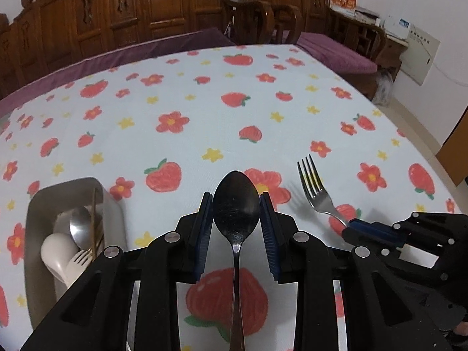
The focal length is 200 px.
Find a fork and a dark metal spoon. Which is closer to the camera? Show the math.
Fork: at (317, 191), depth: about 18.3 cm
Dark metal spoon: at (236, 214), depth: about 11.1 cm
Depths: 11.1 < 18.3
Answer: dark metal spoon
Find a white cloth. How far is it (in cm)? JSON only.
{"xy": [177, 94], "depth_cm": 37.7}
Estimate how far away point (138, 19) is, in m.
0.873
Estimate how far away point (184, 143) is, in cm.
29.2
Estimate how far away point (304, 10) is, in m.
1.146
